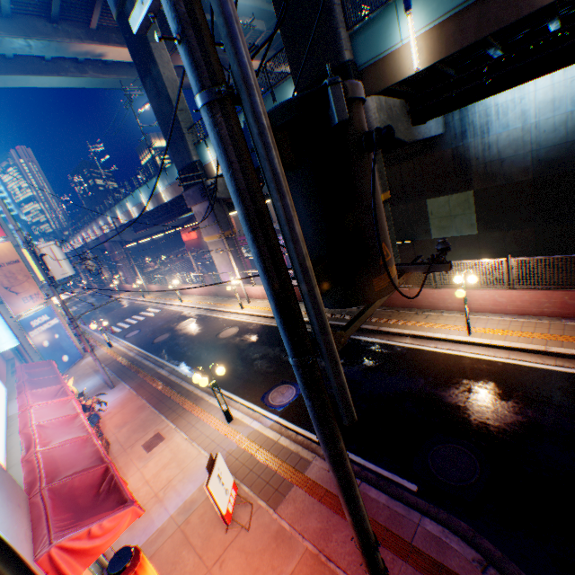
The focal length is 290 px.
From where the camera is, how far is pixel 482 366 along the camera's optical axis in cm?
909

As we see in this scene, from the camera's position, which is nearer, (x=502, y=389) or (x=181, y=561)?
(x=181, y=561)

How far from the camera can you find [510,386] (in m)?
8.08

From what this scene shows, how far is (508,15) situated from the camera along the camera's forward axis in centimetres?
913

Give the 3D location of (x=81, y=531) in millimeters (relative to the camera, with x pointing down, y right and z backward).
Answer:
(2951, -2495, -3479)

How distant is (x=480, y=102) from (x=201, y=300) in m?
24.5

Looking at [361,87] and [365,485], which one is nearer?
[361,87]

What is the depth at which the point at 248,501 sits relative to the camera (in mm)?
6965

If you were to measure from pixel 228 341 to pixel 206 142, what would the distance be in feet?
48.6

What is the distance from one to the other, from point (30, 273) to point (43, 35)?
19.3m

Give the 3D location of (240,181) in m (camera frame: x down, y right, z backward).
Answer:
(-0.65, -0.29, -1.76)

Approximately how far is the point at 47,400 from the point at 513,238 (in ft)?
81.1

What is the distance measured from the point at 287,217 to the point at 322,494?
7.19 m

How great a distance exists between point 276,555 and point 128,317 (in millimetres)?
28902

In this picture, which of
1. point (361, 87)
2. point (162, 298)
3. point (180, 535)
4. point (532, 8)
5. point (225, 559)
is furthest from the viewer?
point (162, 298)

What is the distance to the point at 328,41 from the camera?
12.3 m

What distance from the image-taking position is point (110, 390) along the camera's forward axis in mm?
15055

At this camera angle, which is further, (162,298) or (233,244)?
(162,298)

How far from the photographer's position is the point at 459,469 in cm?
649

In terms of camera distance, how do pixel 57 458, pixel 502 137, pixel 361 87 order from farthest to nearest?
pixel 502 137 → pixel 57 458 → pixel 361 87

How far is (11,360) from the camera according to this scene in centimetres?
1178

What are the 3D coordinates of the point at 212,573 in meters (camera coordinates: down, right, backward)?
(5.87, -1.54, -5.90)

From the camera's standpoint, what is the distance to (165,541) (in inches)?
268
